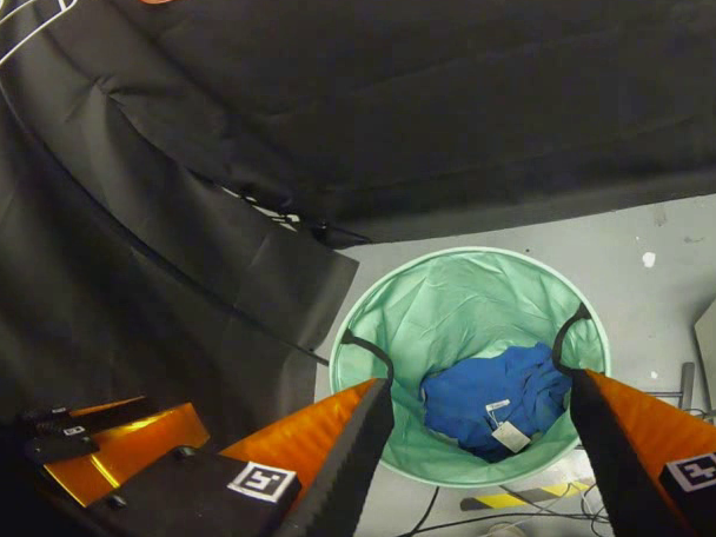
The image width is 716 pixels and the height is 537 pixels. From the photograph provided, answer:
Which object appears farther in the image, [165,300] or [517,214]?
[517,214]

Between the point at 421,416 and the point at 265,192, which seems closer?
the point at 421,416

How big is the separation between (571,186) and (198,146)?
1.08 m

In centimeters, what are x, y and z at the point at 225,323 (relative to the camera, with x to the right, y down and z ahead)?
(-40.1, 18.7, 106.9)

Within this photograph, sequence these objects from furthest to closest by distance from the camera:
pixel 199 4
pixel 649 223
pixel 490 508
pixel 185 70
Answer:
pixel 649 223 > pixel 185 70 > pixel 490 508 > pixel 199 4

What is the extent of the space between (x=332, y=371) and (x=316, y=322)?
73.0 centimetres

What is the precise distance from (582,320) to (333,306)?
912 mm

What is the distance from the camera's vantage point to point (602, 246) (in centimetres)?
92.3

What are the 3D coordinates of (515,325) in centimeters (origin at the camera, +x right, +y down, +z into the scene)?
(31.4, 14.0, 71.7)

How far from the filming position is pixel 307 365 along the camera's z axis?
3.850 ft

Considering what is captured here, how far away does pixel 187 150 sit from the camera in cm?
93.0

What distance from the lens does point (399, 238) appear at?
1.28m

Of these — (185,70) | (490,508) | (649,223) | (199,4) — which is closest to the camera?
(199,4)

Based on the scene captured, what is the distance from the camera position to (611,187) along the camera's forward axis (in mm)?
902

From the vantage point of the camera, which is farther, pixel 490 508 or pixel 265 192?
pixel 265 192

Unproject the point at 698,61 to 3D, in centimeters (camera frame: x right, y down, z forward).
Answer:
(73.5, -53.1, 45.9)

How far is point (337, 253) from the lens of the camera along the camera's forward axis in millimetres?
1327

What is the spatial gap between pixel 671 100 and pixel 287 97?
0.95 m

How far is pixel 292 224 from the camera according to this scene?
123.6 centimetres

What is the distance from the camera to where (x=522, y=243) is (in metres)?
1.08

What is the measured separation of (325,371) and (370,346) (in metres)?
0.62

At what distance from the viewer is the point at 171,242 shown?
95.6 cm

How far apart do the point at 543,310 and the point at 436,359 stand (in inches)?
10.15
